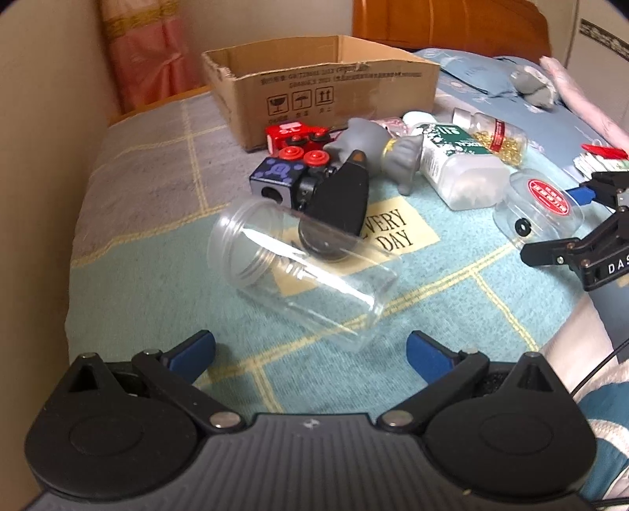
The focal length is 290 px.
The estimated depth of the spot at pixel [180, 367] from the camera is 0.099 m.
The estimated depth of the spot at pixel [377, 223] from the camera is 0.203 m.
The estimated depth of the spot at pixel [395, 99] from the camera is 0.284 m.
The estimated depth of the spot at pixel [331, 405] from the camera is 0.127 m.
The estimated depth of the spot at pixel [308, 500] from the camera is 0.036 m.
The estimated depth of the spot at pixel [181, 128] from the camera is 0.310 m.
